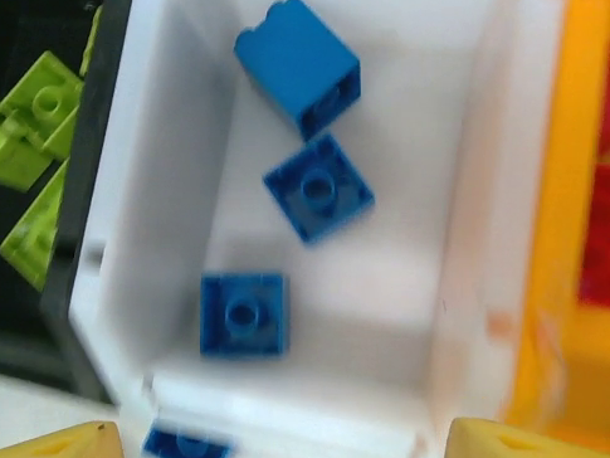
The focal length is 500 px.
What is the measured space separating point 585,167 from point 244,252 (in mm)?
131

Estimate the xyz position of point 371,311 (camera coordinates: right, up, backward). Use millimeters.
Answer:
(27, -34, -202)

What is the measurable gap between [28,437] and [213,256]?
0.122m

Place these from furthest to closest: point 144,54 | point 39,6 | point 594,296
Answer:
point 39,6
point 594,296
point 144,54

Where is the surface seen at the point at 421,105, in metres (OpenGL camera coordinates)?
(0.049, 0.051, -0.213)

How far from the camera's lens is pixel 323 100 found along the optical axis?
0.196 metres

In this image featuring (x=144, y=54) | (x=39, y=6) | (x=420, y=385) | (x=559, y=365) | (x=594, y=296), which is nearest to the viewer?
(x=559, y=365)

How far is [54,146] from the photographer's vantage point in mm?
209

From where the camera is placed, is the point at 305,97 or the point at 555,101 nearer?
the point at 555,101

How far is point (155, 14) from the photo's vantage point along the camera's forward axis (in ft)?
0.490

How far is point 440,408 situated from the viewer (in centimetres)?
14.7

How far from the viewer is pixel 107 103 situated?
0.481ft

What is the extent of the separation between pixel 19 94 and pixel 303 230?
0.141 m

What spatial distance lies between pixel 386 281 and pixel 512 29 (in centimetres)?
10.2

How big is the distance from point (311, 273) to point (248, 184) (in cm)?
4.8

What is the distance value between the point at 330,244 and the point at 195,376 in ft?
0.255

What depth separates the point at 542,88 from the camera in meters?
0.130

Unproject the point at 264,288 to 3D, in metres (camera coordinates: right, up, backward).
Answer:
(-0.015, -0.023, -0.186)

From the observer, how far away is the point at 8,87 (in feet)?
0.789

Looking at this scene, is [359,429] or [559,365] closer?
[559,365]

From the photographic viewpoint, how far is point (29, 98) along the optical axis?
21.5cm

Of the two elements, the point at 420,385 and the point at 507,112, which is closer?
the point at 507,112

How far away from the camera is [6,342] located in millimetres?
175
